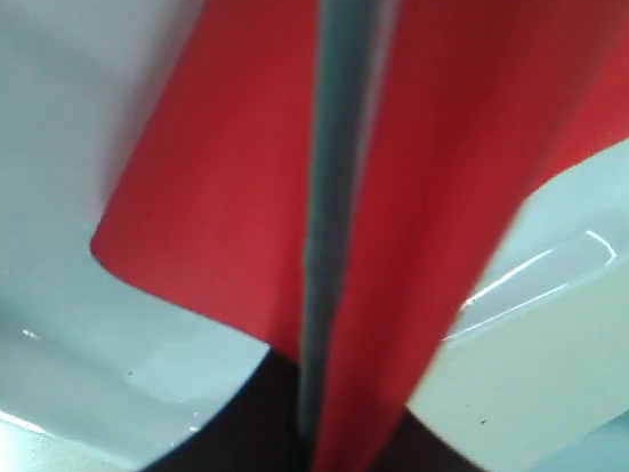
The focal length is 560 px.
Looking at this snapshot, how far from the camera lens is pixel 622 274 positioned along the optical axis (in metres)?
0.259

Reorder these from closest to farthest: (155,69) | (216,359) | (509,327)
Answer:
(155,69)
(216,359)
(509,327)

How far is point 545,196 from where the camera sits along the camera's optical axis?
0.592 feet

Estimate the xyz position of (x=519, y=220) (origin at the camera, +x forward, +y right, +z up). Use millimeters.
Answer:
(186, 67, 5)

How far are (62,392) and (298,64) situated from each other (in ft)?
0.374

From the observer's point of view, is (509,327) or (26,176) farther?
(509,327)

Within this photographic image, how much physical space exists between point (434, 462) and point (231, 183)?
6.9cm

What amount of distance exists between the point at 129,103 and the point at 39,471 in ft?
0.470

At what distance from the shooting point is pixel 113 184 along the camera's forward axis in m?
0.113

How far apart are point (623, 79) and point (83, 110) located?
0.130 meters

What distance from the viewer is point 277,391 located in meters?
0.090

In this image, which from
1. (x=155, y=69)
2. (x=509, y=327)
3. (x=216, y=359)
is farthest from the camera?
(x=509, y=327)

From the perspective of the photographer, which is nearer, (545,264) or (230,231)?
(230,231)

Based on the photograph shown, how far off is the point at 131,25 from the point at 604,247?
0.204 metres

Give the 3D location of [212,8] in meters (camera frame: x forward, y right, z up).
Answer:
(0.094, -0.017, 0.038)

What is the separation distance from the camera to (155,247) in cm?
12.4

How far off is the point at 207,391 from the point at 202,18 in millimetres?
131

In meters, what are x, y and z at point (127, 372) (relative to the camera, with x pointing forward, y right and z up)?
(0.163, -0.054, -0.039)

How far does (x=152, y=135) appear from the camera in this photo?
107 mm

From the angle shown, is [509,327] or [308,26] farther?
[509,327]

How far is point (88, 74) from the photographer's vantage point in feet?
0.309

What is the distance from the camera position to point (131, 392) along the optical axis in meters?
0.171

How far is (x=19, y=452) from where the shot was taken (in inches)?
6.77
